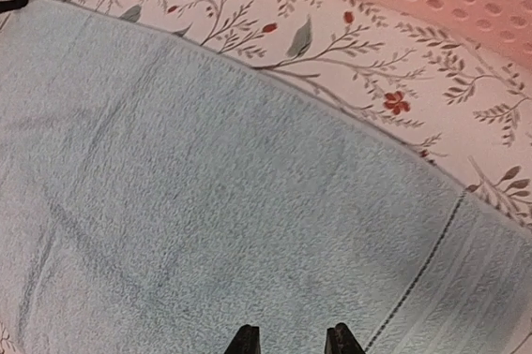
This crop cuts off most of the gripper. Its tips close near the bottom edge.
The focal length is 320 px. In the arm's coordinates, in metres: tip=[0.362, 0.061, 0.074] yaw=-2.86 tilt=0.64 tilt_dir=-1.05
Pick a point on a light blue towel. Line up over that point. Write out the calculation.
Light blue towel: pixel (179, 199)
Spot straight below the gripper: (315, 295)
Offset right in the picture ≈ -0.079 m
Offset up in the picture ≈ 0.054 m
Picture right, in the arm's axes = (cos(yaw), sin(yaw)) = (cos(-2.86), sin(-2.86)) = (-0.961, -0.278)
Picture up, in the arm's axes = (-sin(yaw), cos(yaw)) = (0.278, -0.961)
Move = offset right × picture right + offset up × picture up = -0.079 × (-0.961, -0.278) + 0.054 × (0.278, -0.961) = (0.091, -0.030) m
New position = tip + move = (0.362, 0.061) + (0.091, -0.030) = (0.453, 0.031) m
Distance to move = √(0.091² + (-0.030)²) = 0.096 m
Lined up already (within 0.02 m)? 0.096 ≥ 0.02, so no
